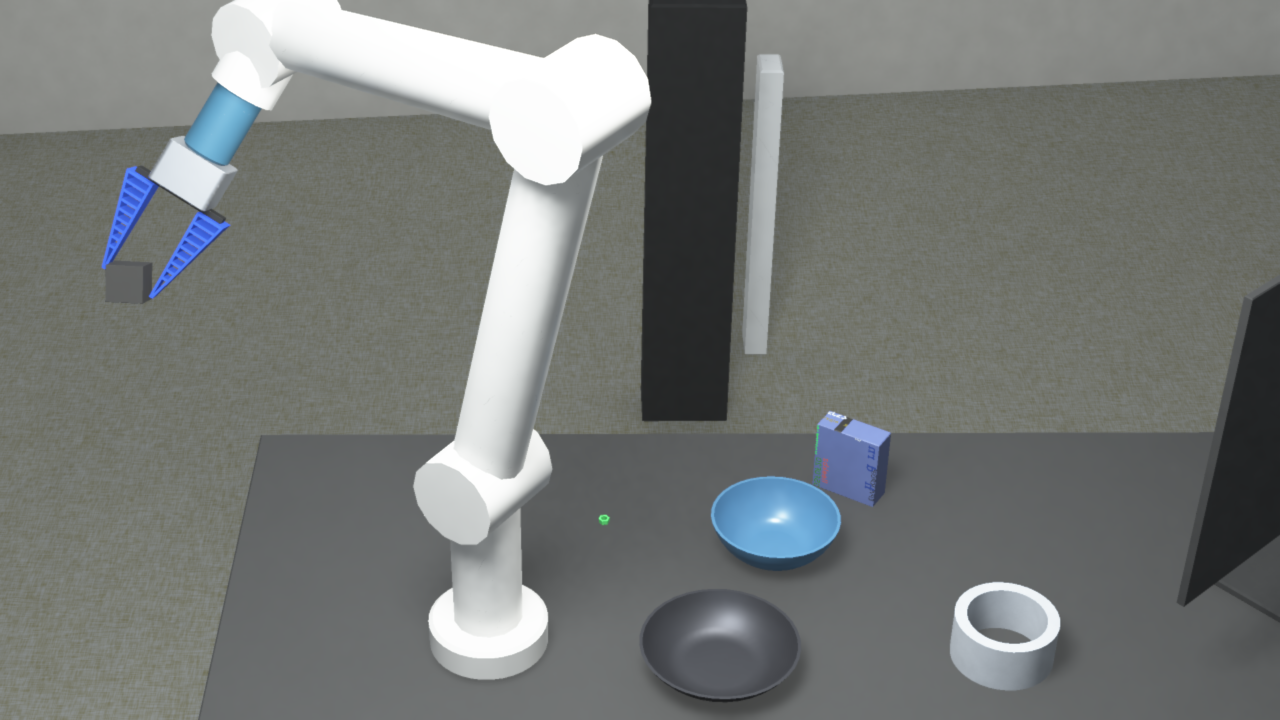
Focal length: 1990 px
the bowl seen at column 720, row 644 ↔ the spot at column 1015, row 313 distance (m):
2.1
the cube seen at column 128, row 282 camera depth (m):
1.9
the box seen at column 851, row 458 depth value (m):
2.1
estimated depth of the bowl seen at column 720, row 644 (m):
1.9
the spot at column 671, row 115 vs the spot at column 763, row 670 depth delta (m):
1.3
